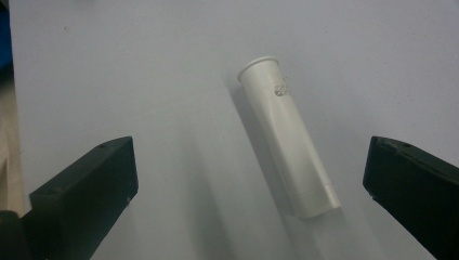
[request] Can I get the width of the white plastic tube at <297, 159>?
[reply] Around 0.8 inches, I'd say.
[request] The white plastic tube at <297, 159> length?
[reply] It's 3.4 inches long.
